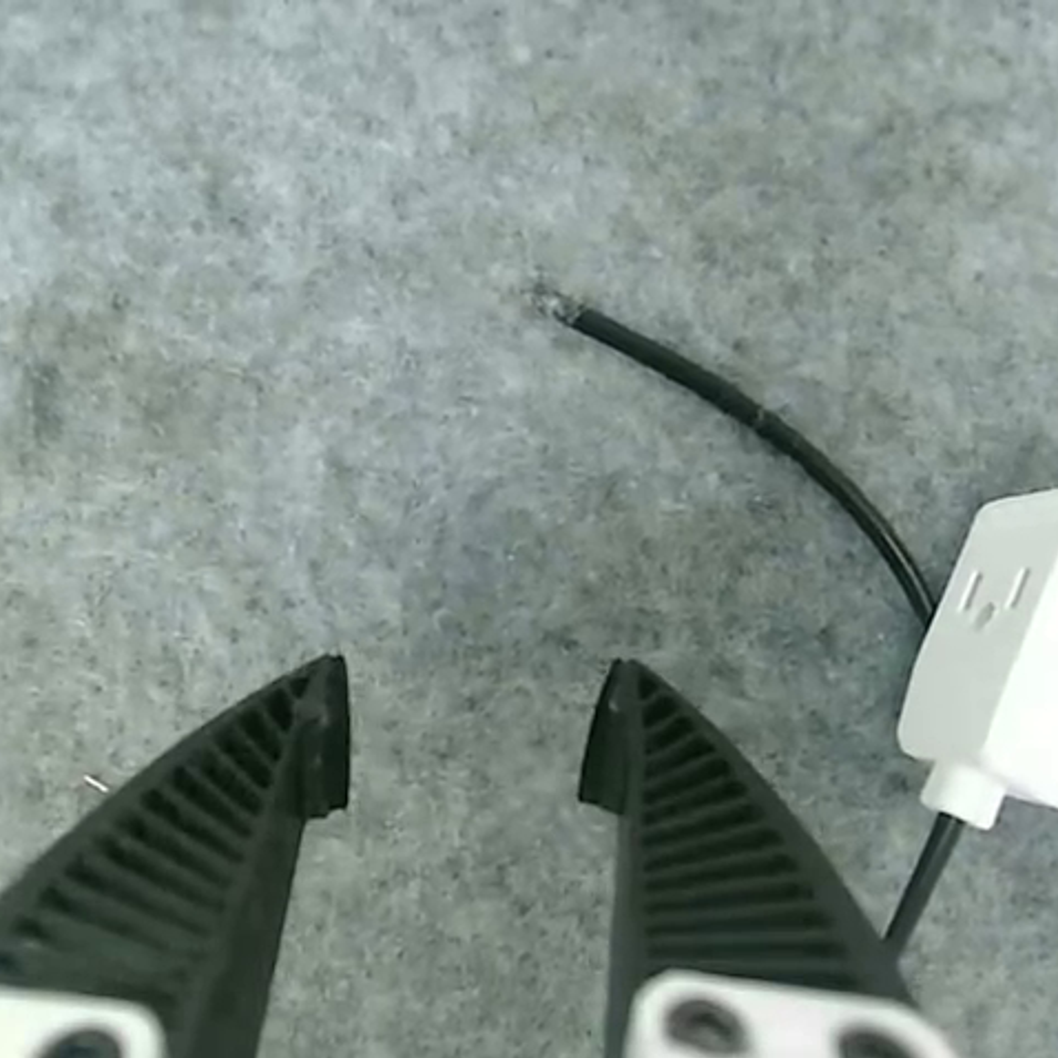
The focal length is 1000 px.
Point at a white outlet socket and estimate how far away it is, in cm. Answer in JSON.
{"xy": [1023, 631], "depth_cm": 15.2}
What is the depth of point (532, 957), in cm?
17.2
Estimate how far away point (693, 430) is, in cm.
18.3
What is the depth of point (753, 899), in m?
0.088
